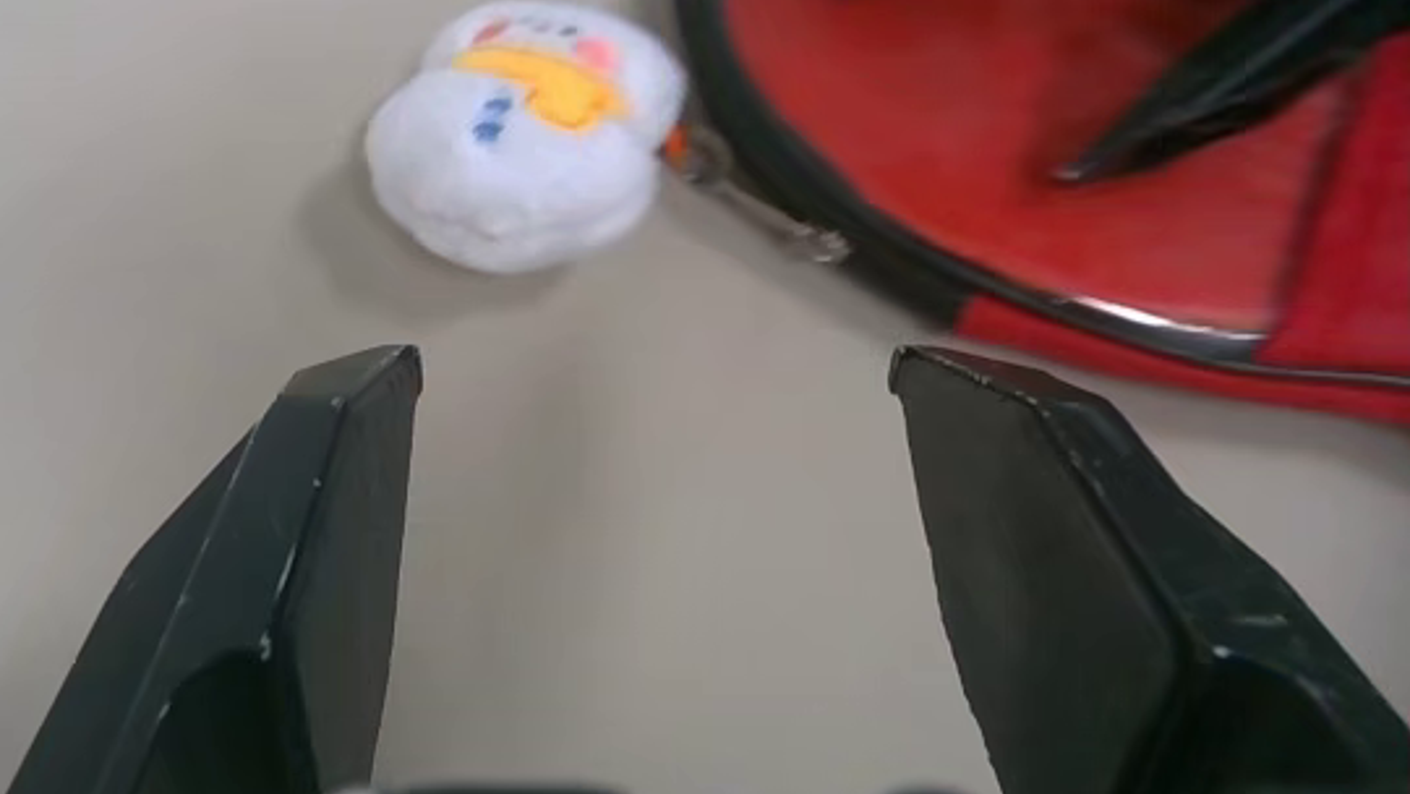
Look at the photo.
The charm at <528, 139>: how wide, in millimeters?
54 millimeters.
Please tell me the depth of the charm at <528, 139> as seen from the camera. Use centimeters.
18.6 centimeters.
